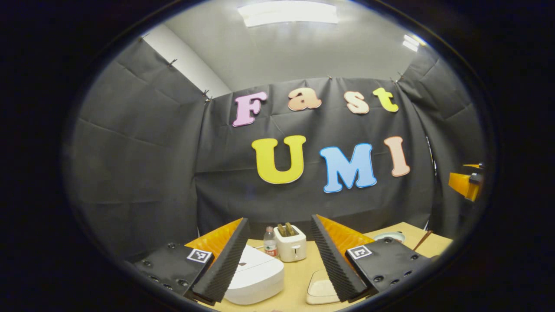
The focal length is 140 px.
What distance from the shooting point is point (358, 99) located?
0.861 m

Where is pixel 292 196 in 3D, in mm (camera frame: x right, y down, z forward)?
(84, 275, 800)

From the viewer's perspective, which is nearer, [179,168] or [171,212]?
[171,212]

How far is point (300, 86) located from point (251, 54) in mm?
1727

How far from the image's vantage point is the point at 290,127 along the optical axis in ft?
3.028

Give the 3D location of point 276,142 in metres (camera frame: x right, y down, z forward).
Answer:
(-0.011, -0.105, 0.908)

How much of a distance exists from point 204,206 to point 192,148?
54.5 cm

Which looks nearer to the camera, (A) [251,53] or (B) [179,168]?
(B) [179,168]

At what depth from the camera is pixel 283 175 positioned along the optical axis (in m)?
0.841

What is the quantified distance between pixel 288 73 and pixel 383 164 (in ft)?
7.914

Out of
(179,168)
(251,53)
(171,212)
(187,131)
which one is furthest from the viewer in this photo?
(251,53)

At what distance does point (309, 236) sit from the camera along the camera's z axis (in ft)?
2.303

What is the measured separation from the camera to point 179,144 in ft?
2.813

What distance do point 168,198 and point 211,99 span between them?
1.161 m

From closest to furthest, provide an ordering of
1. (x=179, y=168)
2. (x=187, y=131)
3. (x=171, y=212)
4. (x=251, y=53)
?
1. (x=171, y=212)
2. (x=179, y=168)
3. (x=187, y=131)
4. (x=251, y=53)

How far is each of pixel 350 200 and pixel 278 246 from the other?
1.641 ft

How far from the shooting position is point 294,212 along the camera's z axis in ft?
2.528

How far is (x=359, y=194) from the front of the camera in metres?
0.694

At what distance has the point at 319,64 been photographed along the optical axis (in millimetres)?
1824

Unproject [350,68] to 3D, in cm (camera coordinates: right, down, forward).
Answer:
(126.6, -174.9, 169.3)

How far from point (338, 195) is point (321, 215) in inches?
6.53

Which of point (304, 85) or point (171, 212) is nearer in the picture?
point (171, 212)

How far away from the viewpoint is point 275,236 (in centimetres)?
57.1
